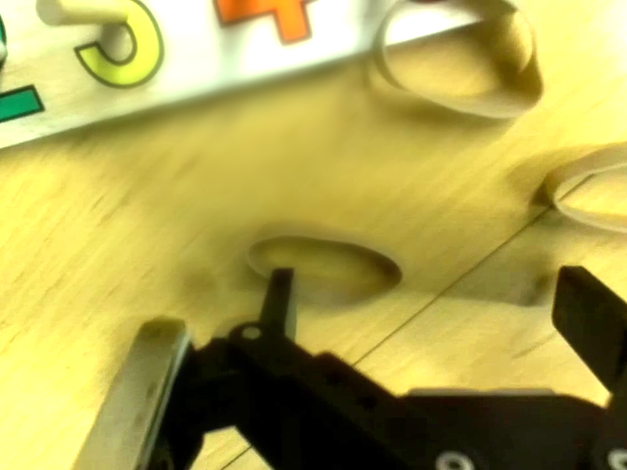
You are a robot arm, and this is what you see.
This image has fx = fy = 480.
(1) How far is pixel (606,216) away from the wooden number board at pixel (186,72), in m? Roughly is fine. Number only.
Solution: 0.14
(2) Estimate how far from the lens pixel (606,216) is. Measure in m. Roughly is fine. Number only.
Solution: 0.15
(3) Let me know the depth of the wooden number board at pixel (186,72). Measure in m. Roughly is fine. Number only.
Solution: 0.14
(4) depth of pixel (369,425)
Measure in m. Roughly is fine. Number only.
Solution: 0.08
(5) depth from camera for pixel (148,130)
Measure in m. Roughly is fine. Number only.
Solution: 0.16
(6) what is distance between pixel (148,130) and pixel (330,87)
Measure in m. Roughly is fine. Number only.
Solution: 0.06
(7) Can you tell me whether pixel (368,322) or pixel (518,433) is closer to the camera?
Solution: pixel (518,433)
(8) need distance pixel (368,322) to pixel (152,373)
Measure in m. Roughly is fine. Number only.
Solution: 0.09
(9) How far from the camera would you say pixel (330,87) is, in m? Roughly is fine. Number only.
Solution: 0.15
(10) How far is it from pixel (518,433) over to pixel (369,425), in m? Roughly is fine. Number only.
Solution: 0.03
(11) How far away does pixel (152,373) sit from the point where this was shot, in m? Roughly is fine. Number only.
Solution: 0.10
